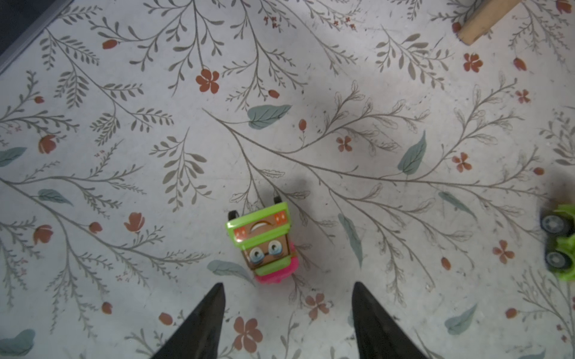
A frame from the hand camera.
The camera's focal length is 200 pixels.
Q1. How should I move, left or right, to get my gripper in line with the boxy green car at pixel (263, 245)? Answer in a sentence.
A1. Relative to the gripper, the boxy green car at pixel (263, 245) is on the left.

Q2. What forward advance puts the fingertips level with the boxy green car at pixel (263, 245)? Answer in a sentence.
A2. The approach-axis offset between the TCP and the boxy green car at pixel (263, 245) is 0.9 cm.

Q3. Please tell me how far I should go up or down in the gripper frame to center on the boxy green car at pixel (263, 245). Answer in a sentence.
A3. For the arm to point straight at the boxy green car at pixel (263, 245), its up/down shift in the end effector's frame is 2.1 cm up.

